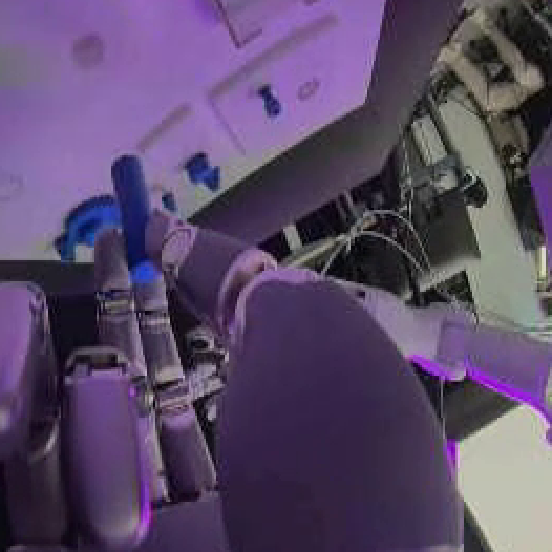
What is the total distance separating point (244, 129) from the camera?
0.875 ft

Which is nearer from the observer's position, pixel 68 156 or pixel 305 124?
pixel 68 156

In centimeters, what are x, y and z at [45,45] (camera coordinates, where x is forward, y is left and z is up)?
(9.5, 10.7, 9.9)

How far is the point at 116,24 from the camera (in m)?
0.114

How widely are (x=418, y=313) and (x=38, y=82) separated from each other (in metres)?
0.518

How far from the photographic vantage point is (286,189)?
49.9 centimetres

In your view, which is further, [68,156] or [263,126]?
[263,126]

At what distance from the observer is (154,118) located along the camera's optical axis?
0.628 feet

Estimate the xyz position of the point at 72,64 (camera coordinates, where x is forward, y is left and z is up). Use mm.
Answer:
(114, 104, 99)

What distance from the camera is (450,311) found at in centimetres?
46.3

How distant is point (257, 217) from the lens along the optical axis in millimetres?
549

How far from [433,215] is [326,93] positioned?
1481 mm

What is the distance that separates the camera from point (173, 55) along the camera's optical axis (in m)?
0.155

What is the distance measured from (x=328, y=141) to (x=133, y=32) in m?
0.321

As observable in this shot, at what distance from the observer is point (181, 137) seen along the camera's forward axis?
22.7 cm

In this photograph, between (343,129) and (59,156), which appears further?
(343,129)

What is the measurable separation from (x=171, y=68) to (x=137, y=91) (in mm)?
25

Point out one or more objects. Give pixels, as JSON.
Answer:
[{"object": "peg", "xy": [131, 202]}]
